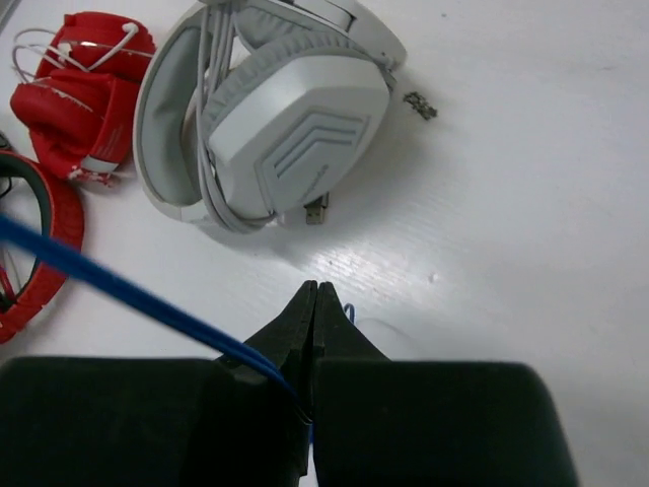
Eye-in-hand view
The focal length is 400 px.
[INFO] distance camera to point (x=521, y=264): 9.1 inches
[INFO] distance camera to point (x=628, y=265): 8.4 inches
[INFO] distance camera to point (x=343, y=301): 10.3 inches
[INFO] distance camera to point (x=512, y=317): 8.9 inches
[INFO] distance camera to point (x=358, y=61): 7.9 inches
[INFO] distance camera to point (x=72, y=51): 12.2 inches
